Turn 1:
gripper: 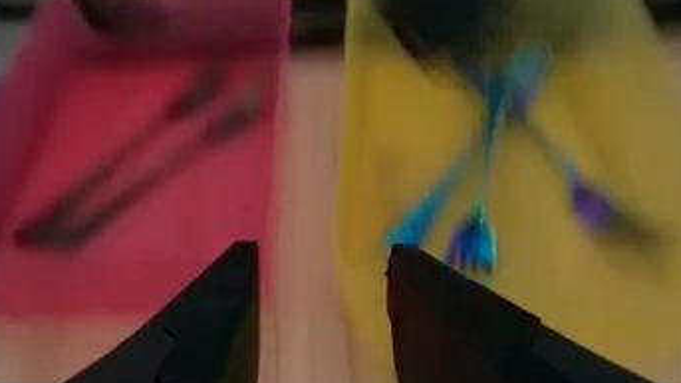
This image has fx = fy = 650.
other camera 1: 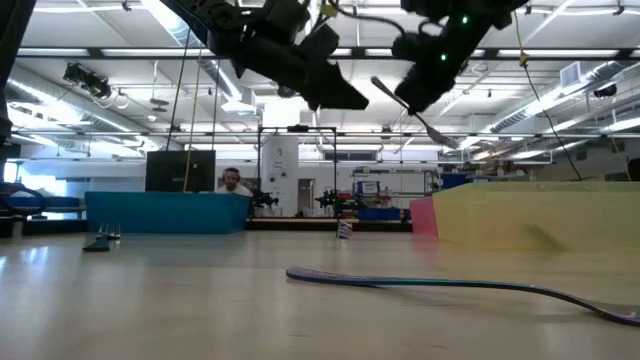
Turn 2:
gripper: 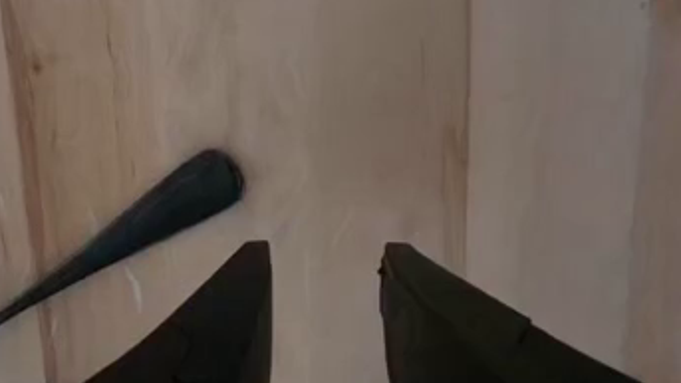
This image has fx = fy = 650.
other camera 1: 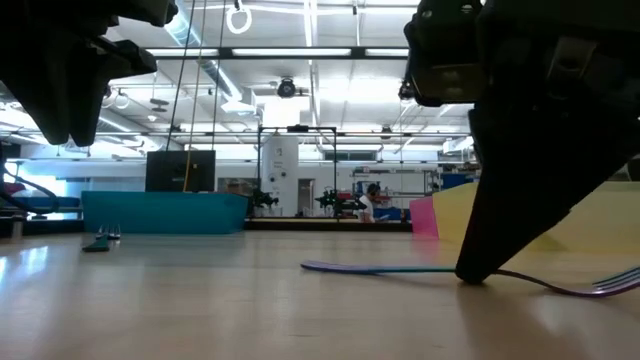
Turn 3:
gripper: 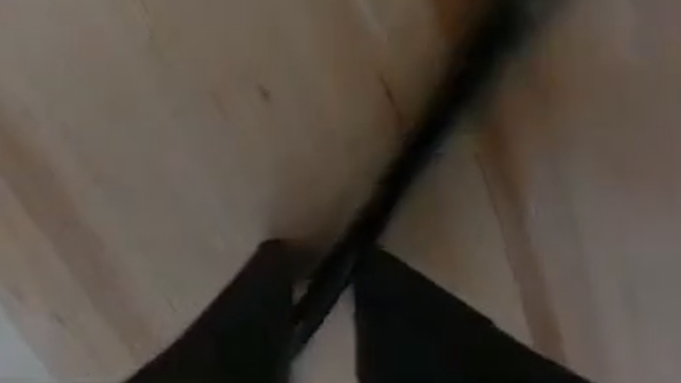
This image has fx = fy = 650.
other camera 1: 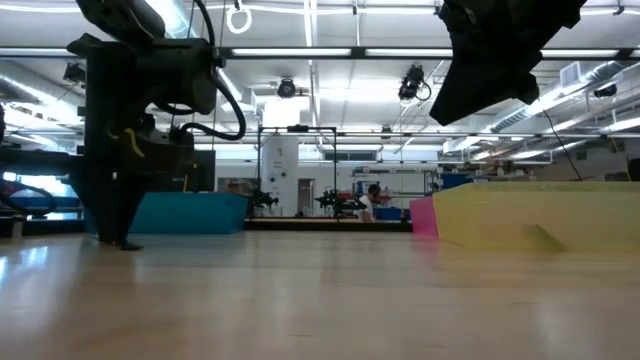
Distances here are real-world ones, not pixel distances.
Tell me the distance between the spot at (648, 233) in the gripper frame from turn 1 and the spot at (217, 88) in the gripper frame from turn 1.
30.2 centimeters

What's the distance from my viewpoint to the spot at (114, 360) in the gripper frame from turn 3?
11.4 centimeters

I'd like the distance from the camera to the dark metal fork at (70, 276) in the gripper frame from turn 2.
20.4 centimeters

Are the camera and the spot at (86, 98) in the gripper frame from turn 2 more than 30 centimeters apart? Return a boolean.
False

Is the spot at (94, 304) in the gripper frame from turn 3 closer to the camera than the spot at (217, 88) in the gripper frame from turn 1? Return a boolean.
True

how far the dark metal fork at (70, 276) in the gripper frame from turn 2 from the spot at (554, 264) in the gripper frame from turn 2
15.2 centimeters

